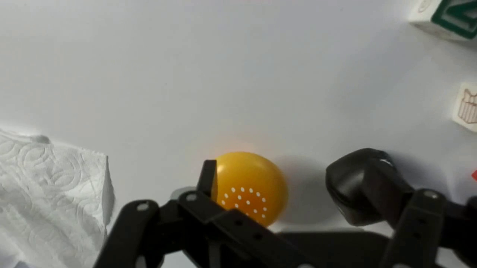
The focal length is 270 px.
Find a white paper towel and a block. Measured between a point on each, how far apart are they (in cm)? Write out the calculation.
White paper towel: at (53, 179), depth ≈ 27.2 cm
Block: at (464, 114), depth ≈ 19.3 cm
Offset in the image plane ≈ 34.8 cm
Depth offset = 27.2 − 19.3 = 7.9 cm
Total distance = √(offset in the image plane² + depth offset²) = √(34.8² + 7.9²) = 35.7 cm
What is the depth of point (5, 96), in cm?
24.6
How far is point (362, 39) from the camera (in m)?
0.19
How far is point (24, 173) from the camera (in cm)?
27.0
